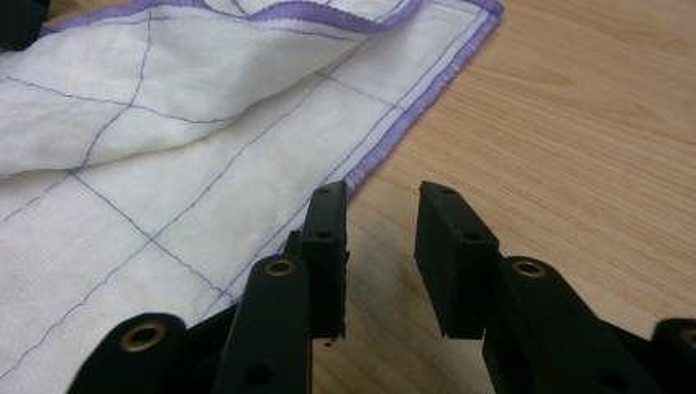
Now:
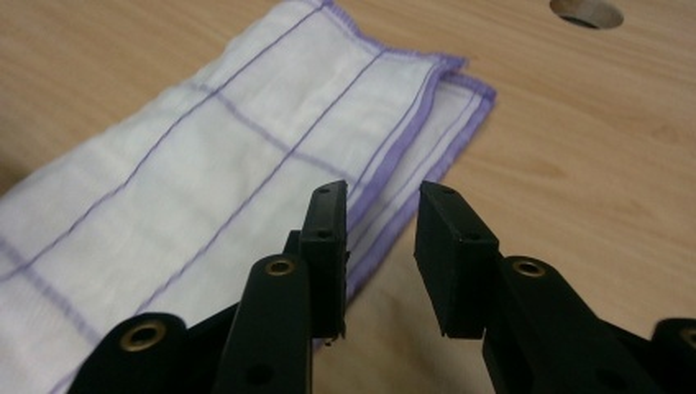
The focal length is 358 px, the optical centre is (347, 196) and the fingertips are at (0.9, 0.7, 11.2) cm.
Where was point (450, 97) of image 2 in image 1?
[457, 12]
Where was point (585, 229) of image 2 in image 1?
[590, 128]
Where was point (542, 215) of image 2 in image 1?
[548, 117]
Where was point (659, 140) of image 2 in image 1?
[667, 52]
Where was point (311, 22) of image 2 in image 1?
out of view
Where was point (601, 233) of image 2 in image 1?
[606, 133]
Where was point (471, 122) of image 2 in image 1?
[478, 33]
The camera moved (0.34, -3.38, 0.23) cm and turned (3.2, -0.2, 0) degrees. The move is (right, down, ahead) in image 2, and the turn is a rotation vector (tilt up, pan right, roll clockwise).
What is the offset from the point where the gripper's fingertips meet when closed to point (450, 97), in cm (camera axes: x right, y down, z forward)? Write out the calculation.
Match in image 1: (457, 12)
Lens distortion: small
Without the rotation = (457, 12) rotated by (-3.2, 0.2, 0) degrees = (455, 36)
Parallax in y = 36 - 97 = -61 px
Pixels from centre = 36 - 196 = -160 px
Depth = (focal length * move down - pixels from centre * move ahead) / parallax = (358 * (-3.38) - (-160) * 0.23) / (-61) = (-1210.04 - (-36.8)) / (-61) = -1173.24 / (-61) = 19.2 cm
Right of the camera = (x - centre x) * depth / focal length = (450 - 347) * 19.2 / 358 = 5.5 cm
Down from the camera = (y - centre y) * depth / focal length = (97 - 196) * 19.2 / 358 = -5.3 cm
From the fingertips = (right, down, depth) - fingertips = (5.5, -5.3, 19.2) - (0.9, 0.7, 11.2) = (4.6, -6.0, 8.0) cm
Between the fingers? no
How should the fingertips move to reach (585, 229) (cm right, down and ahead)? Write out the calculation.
Match in image 1: (590, 128)
Lens distortion: small
Without the rotation = (590, 128) rotated by (-3.2, 0.2, 0) degrees = (590, 148)
Parallax in y = 148 - 229 = -81 px
Pixels from centre = 148 - 196 = -48 px
Depth = (focal length * move down - pixels from centre * move ahead) / parallax = (358 * (-3.38) - (-48) * 0.23) / (-81) = (-1210.04 - (-11.04)) / (-81) = -1199 / (-81) = 14.8 cm
Right of the camera = (x - centre x) * depth / focal length = (585 - 347) * 14.8 / 358 = 9.8 cm
Down from the camera = (y - centre y) * depth / focal length = (229 - 196) * 14.8 / 358 = 1.4 cm
From the fingertips = (right, down, depth) - fingertips = (9.8, 1.4, 14.8) - (0.9, 0.7, 11.2) = (8.9, 0.7, 3.6) cm
Between the fingers? no
